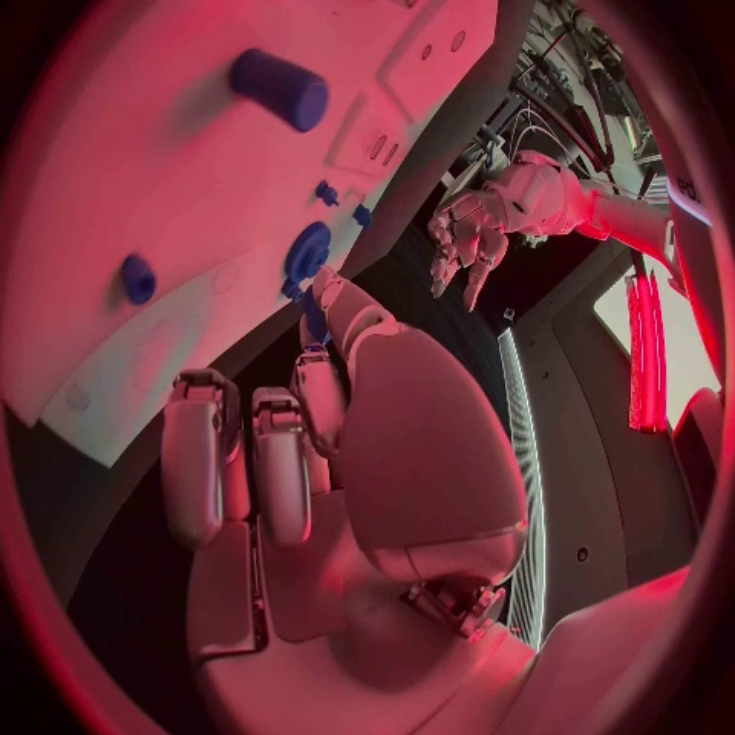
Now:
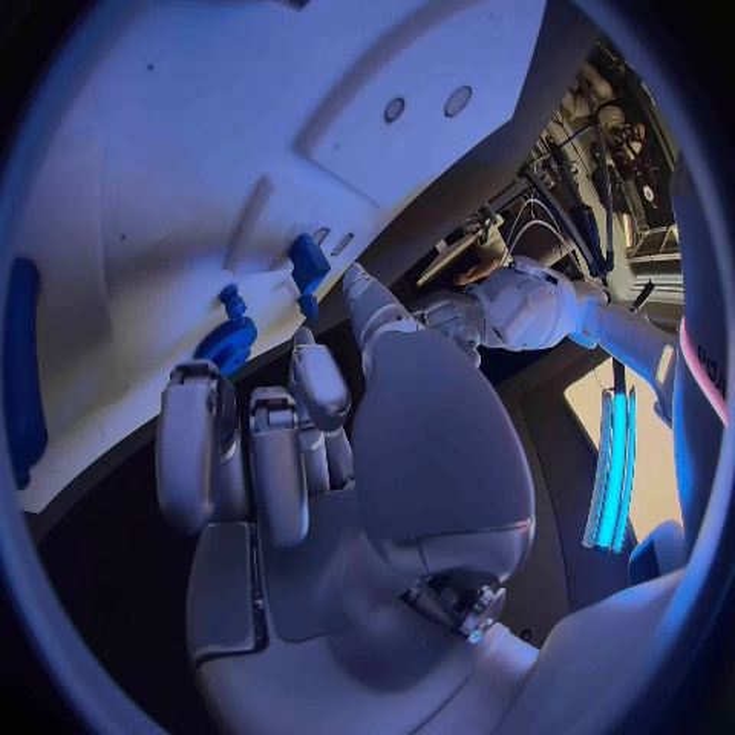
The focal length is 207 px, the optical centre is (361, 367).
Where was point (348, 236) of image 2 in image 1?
[394, 146]
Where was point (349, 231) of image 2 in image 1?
[396, 142]
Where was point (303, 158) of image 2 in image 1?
[380, 83]
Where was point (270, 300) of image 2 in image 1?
[338, 210]
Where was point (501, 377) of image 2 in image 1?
[528, 304]
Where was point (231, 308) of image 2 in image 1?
[327, 197]
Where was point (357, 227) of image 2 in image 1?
[400, 139]
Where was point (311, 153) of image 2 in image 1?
[385, 79]
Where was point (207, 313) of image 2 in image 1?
[304, 207]
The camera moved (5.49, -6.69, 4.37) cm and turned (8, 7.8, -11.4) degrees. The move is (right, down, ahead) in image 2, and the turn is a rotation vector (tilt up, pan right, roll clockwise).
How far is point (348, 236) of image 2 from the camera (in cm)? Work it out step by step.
Match in image 1: (394, 146)
Lens distortion: too large to triangulate
Depth by eye ≈ 16.0 cm
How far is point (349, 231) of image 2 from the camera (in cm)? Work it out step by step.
Match in image 1: (396, 142)
Lens distortion: too large to triangulate
Depth by eye ≈ 15.5 cm
